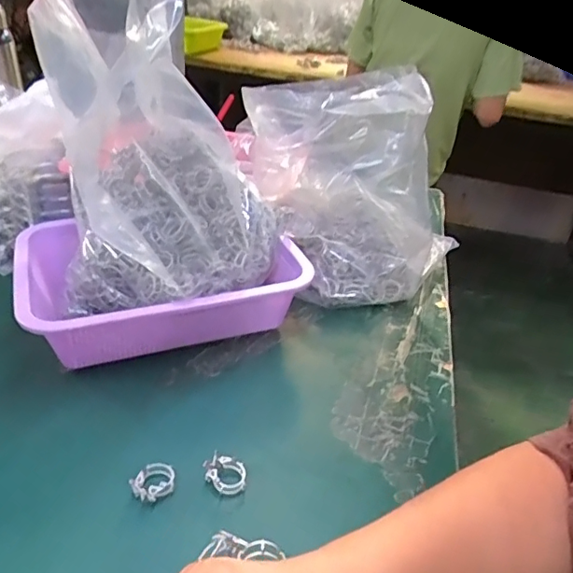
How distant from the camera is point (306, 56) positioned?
1.488 metres

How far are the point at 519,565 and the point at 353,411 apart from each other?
19.0cm

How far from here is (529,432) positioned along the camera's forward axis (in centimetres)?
149.5

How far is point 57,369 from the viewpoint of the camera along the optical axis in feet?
1.555

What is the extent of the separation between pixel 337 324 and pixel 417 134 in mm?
211

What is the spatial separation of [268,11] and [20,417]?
157.8cm

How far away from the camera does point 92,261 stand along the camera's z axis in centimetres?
48.4

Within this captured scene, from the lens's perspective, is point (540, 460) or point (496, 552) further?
point (540, 460)

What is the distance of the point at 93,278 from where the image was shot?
0.489m

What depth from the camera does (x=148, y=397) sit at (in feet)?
1.498

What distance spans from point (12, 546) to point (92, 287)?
0.732 feet

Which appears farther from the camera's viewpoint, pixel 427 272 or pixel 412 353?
pixel 427 272

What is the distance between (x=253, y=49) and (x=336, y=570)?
1.487 m

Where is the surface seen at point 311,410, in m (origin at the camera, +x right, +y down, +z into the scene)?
(0.021, 0.106, 0.455)

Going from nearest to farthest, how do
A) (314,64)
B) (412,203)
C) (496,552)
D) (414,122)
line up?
(496,552)
(414,122)
(412,203)
(314,64)

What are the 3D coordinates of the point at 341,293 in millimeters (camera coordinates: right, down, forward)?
(60, 8, 582)

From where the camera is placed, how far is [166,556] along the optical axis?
0.355 meters

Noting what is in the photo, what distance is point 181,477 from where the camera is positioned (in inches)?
15.37

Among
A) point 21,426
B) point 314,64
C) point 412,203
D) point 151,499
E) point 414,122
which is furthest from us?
point 314,64

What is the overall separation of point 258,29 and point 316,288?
1286 mm

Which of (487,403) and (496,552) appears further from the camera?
(487,403)

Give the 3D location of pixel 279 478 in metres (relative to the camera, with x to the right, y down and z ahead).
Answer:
(-0.005, 0.144, 0.400)

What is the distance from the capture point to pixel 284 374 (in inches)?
19.25
